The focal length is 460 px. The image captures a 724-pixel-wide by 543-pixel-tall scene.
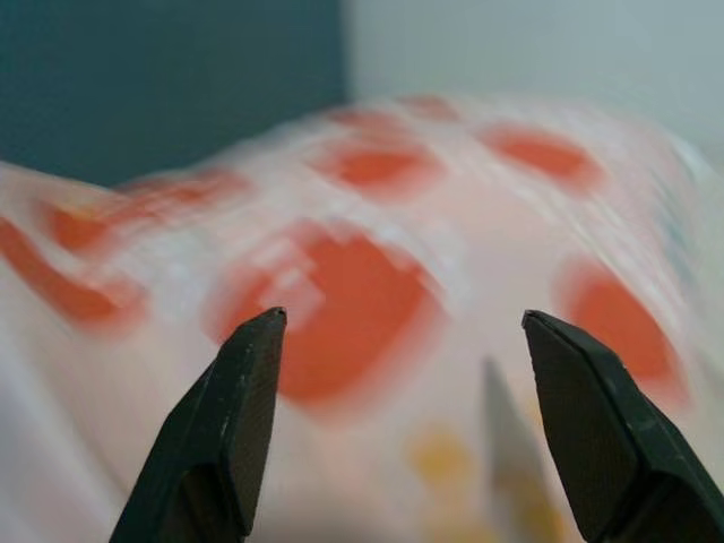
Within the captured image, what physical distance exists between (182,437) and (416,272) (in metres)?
0.108

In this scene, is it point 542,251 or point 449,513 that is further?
point 542,251

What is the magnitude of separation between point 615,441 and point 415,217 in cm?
12.8

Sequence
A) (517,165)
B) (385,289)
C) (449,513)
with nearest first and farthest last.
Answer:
1. (449,513)
2. (385,289)
3. (517,165)

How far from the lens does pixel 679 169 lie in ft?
1.071

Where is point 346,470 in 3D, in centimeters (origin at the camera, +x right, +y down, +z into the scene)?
(-0.5, 5.5, 12.1)

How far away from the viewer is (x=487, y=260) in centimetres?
17.1

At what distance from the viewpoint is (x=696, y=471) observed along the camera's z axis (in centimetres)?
6.5

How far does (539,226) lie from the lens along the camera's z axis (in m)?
0.191

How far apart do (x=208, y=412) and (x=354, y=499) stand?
62 mm

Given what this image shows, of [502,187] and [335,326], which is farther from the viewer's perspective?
[502,187]

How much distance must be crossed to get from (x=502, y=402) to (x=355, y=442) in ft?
0.146

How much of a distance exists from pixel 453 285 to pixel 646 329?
0.073m

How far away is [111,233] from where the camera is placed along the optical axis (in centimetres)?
18.6

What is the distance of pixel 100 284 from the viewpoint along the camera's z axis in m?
0.164

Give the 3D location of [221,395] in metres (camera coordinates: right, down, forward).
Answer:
(-0.024, 0.022, 0.076)

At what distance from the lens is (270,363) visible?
0.324 ft

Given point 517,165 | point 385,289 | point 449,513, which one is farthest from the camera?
point 517,165

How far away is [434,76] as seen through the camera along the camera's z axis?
0.842 m

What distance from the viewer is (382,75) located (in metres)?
0.875

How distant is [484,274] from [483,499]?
0.248ft

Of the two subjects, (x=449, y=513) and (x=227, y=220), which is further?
(x=227, y=220)

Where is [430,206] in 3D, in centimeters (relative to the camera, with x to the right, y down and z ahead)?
(2.9, -2.5, 19.7)
